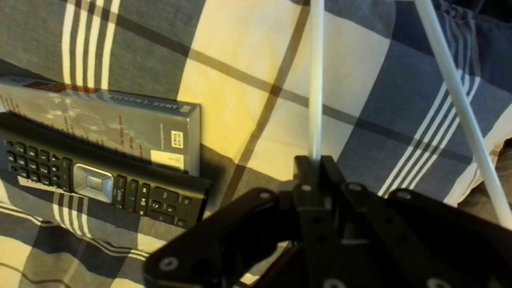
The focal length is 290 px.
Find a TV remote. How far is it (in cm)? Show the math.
Location: (102, 174)
Opposite edges: (90, 197), (106, 150)
Apparent span = √((106 − 90)² + (197 − 150)²) = 50 px
Real span ≈ 4.4 cm
Depth = focal length × real span / apparent span = 290 × 4.4 / 50 = 25.5 cm
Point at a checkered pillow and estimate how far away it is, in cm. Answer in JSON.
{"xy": [243, 112], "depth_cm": 25.6}
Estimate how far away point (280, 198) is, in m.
0.128
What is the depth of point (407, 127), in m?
0.273
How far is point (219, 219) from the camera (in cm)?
10.4
